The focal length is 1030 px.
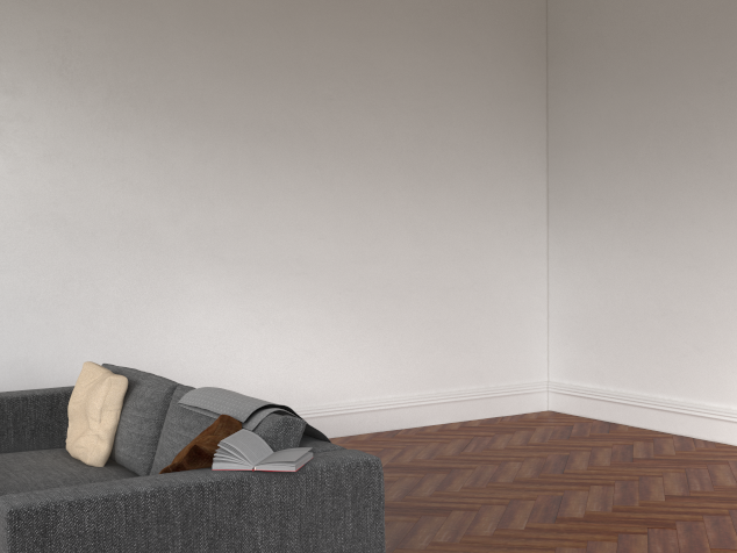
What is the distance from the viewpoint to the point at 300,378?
729 cm

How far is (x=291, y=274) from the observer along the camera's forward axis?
725 cm

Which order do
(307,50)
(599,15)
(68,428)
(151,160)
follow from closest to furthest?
(68,428) < (151,160) < (307,50) < (599,15)

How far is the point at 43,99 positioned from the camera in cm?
640

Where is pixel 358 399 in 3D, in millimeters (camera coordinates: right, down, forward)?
(-72, 901, 7528)

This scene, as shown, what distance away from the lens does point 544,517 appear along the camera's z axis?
506cm

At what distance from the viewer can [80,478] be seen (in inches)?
176

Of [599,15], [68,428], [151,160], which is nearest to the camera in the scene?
[68,428]

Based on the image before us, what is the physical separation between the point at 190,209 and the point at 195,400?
2.92m

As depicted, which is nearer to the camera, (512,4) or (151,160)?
(151,160)

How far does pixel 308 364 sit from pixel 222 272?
0.92m

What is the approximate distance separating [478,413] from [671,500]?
9.25 feet

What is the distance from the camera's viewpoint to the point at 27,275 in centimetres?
635

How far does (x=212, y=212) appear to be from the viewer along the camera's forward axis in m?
6.94

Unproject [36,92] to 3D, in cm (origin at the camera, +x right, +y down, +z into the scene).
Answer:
(-200, -110, 638)

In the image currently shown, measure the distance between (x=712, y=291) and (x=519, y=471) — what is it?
1.96 m

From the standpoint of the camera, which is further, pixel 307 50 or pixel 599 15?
pixel 599 15

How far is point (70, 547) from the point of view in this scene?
2969mm

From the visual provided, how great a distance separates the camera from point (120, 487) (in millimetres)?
3094

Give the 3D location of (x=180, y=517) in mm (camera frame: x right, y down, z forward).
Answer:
(-576, 740, 3138)

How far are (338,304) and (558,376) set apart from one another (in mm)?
2065

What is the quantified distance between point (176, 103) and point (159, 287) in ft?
3.92
